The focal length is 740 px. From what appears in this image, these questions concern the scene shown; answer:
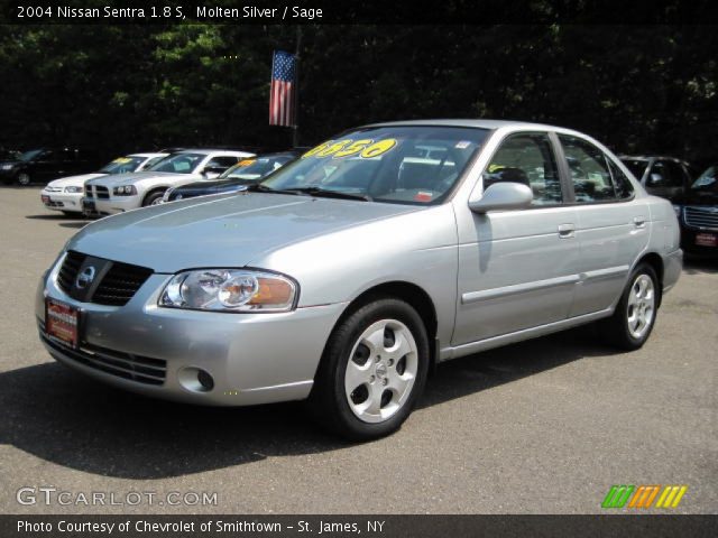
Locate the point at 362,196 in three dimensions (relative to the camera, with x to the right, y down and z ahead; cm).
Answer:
(2, -42, 429)

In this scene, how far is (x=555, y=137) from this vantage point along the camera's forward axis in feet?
16.8

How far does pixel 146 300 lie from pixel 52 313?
0.74 meters

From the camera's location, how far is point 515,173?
4.67 meters

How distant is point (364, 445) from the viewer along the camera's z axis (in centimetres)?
369

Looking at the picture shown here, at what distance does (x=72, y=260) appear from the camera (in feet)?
12.6

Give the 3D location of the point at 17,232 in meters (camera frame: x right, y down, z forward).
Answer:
(-5.62, -0.60, 12.21)

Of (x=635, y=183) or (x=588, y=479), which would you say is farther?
(x=635, y=183)

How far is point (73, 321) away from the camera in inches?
139

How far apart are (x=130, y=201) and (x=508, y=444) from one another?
10.3 metres

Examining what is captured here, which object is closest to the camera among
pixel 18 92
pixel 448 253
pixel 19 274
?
pixel 448 253

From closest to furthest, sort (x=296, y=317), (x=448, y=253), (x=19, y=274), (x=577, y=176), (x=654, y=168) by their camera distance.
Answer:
(x=296, y=317) < (x=448, y=253) < (x=577, y=176) < (x=19, y=274) < (x=654, y=168)

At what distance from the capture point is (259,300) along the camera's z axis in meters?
3.28

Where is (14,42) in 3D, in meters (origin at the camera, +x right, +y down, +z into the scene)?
(-16.03, -10.56, 34.47)

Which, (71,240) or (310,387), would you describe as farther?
(71,240)

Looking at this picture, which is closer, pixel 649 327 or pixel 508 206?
pixel 508 206

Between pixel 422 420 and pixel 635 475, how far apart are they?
44.7 inches

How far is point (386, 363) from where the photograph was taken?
3752 millimetres

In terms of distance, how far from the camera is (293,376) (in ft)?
11.1

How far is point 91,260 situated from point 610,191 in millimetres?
3712

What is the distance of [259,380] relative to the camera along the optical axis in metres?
3.29

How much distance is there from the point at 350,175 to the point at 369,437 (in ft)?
5.48

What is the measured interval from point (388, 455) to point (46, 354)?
8.34ft
